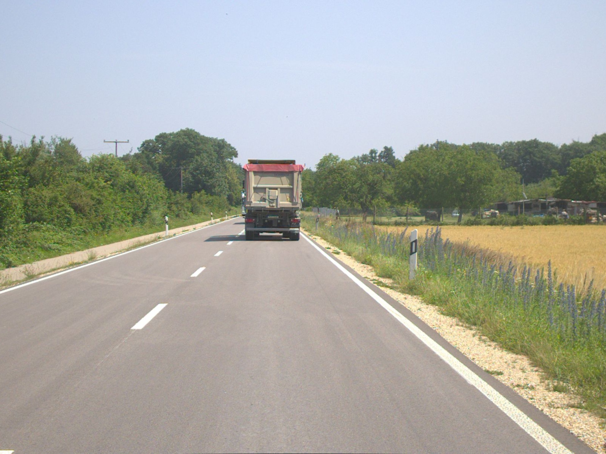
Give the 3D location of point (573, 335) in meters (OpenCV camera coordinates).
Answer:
(2.79, 1.11, 13.40)

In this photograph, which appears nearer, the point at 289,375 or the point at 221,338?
the point at 289,375

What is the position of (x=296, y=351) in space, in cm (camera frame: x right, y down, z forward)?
(-6, 130, 1362)

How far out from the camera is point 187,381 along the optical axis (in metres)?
11.2

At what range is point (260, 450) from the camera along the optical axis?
8.14 meters

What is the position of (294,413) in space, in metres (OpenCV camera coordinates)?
(-0.07, 1.38, 9.63)

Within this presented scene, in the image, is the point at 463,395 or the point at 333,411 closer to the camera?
the point at 333,411

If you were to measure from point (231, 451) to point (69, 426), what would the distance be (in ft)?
4.67

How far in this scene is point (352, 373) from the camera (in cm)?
1192

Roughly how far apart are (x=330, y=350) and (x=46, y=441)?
5.90m

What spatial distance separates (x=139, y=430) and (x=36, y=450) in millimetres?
918

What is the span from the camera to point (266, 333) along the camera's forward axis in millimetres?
15544

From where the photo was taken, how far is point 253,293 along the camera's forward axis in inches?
880

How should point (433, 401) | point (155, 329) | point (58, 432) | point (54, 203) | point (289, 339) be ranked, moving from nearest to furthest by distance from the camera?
point (58, 432) < point (433, 401) < point (289, 339) < point (155, 329) < point (54, 203)

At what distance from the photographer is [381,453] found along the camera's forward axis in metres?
8.20

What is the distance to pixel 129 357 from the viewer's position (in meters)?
12.9

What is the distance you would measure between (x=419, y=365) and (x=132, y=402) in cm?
353

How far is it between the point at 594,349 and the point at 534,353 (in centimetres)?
118

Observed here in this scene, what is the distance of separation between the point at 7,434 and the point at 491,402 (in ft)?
12.4

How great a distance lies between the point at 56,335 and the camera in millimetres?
15438

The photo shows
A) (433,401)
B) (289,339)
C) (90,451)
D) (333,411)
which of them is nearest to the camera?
(90,451)

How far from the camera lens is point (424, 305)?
20595 mm
